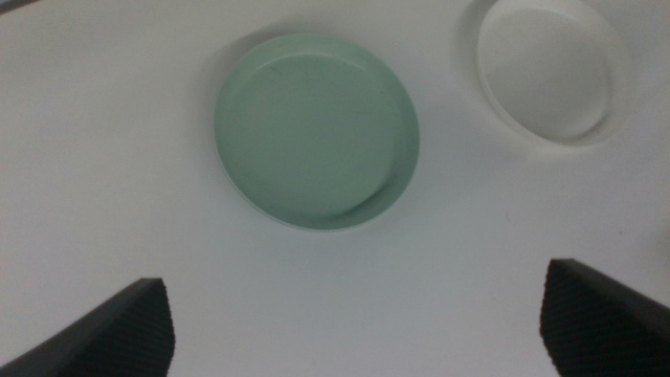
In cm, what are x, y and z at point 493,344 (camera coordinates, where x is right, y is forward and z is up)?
(14.0, 41.9, -13.7)

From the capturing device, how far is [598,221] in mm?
477

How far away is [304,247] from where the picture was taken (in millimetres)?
405

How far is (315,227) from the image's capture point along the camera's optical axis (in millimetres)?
405

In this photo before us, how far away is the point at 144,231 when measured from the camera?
0.38 meters

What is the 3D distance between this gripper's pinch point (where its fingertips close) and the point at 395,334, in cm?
30.1

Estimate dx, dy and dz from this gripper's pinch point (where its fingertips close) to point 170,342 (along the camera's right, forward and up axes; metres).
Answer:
(-0.045, 0.000, -0.008)

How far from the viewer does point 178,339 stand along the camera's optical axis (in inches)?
14.36

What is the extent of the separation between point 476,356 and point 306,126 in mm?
256

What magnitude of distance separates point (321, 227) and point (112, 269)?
6.59 inches

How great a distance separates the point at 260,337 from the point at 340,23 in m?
0.32

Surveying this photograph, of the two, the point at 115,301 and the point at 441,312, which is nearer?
the point at 115,301

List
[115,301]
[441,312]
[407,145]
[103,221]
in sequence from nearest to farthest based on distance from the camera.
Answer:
[115,301] → [103,221] → [441,312] → [407,145]

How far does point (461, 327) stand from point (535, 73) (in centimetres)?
28.4

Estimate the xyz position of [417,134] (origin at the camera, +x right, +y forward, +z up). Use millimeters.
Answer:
(80, 458, 52)

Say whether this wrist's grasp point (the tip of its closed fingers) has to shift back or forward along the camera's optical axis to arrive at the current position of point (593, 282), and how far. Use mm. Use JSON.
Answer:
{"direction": "back", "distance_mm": 19}

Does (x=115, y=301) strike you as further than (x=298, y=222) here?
No

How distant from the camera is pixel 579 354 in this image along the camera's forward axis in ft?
0.34

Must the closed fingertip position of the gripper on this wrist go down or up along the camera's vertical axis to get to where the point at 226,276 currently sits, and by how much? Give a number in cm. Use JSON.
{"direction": "down", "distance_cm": 4.0}

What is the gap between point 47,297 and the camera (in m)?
0.35

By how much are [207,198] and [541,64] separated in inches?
14.99

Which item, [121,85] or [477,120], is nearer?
[121,85]

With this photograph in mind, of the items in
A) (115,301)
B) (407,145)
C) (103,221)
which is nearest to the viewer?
(115,301)

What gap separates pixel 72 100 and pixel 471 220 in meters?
0.36

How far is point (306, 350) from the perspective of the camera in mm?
383

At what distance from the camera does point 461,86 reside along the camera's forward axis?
0.50m

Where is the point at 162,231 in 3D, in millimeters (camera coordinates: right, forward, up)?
(-138, 383, -35)
